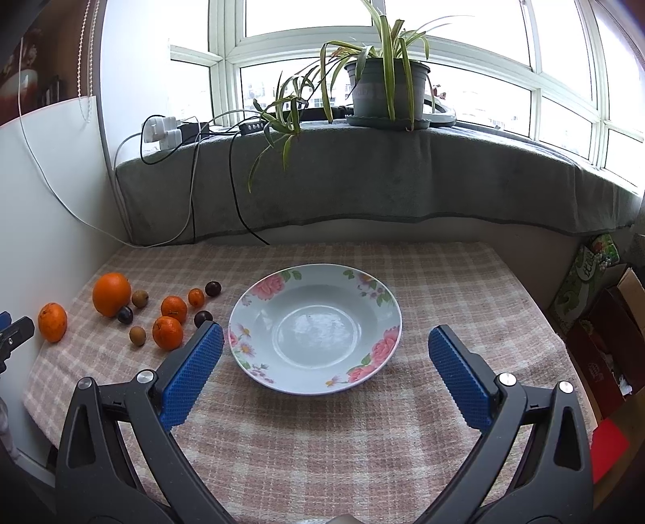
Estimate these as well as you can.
How far is the surface at [294, 244] from me, looking through this camera?
A. 0.437 meters B. 0.707 meters C. 0.167 meters D. 0.270 meters
A
Give me the direct distance from the surface at [436, 210] to the surface at [249, 408].
A. 0.746 meters B. 0.397 meters
B
How far away does the surface at [256, 362] sit from the point where this was shot?
A. 0.347 meters B. 0.569 meters C. 0.211 meters
C
